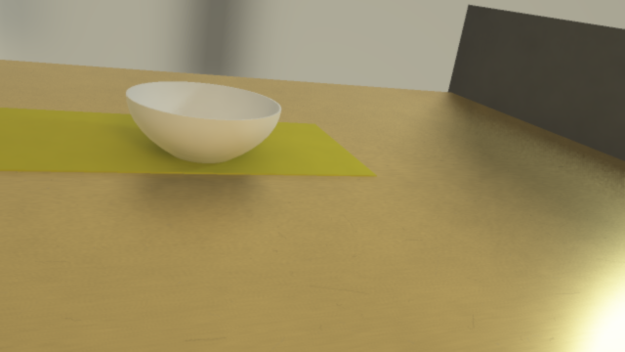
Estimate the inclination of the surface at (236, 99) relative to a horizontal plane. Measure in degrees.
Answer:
74
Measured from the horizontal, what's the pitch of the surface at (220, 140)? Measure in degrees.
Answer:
61
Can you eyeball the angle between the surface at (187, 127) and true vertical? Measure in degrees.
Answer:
14
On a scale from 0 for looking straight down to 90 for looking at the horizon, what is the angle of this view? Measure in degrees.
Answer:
70
